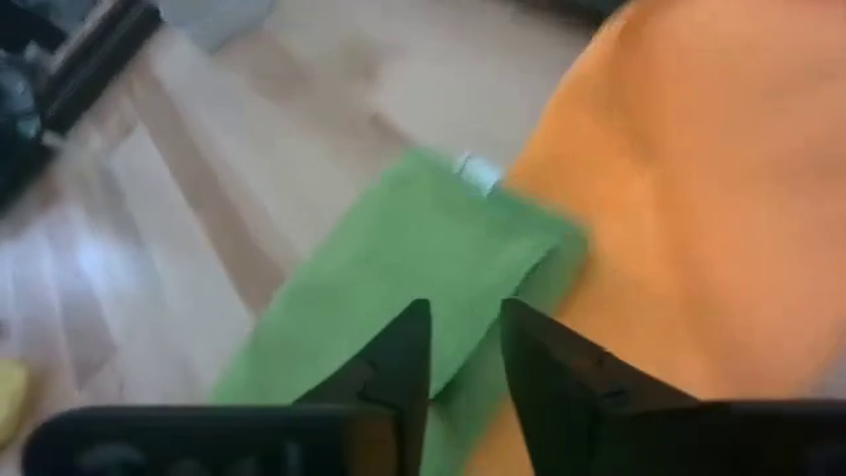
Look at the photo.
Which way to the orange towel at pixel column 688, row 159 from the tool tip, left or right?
From what I can see, right.
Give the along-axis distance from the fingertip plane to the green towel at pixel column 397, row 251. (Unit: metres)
0.064 metres along the approach axis.
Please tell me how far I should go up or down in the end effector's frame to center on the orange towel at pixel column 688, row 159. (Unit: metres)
It's 0.031 metres up.
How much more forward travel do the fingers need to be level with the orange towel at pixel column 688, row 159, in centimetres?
5.0 centimetres along the approach axis.
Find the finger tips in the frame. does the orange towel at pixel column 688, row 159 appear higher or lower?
In the frame, the orange towel at pixel column 688, row 159 appears higher than the finger tips.
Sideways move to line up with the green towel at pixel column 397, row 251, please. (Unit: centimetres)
2.2 centimetres to the left or so.
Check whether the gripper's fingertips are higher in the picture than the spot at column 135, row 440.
Yes.
